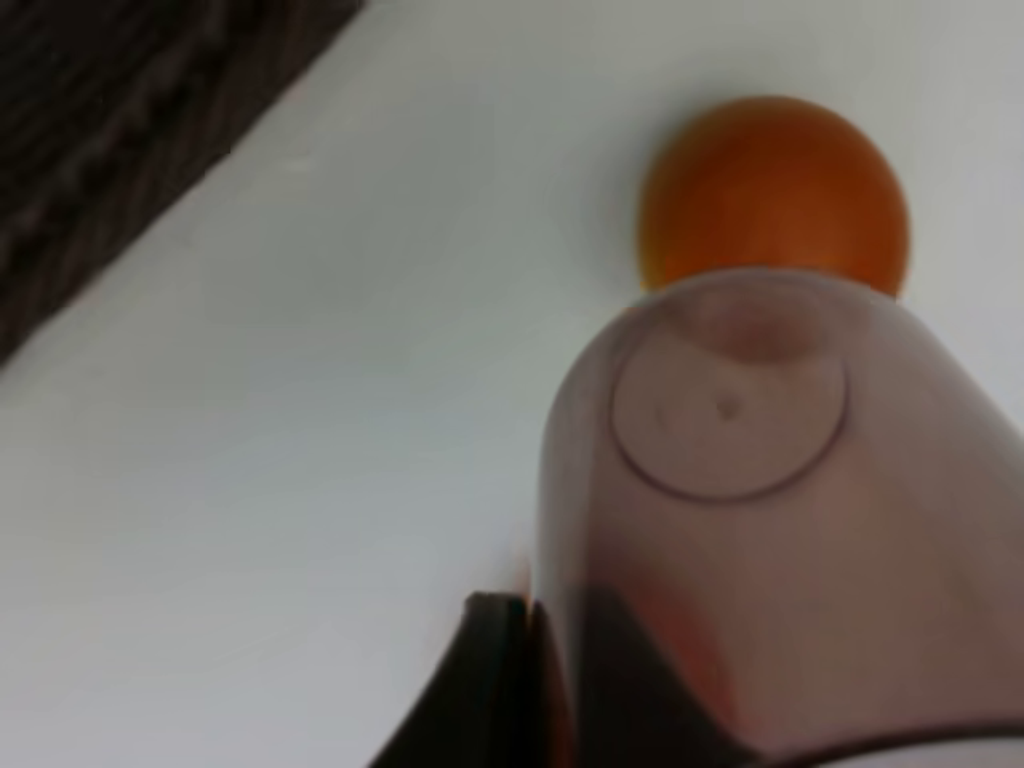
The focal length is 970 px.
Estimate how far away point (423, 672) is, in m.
0.30
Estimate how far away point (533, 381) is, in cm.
28.1
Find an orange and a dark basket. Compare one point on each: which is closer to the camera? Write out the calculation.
Orange: at (775, 192), depth ≈ 21.8 cm
Dark basket: at (114, 114), depth ≈ 25.7 cm
Depths: 21.8 < 25.7
Closer: orange
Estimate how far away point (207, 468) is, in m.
0.29
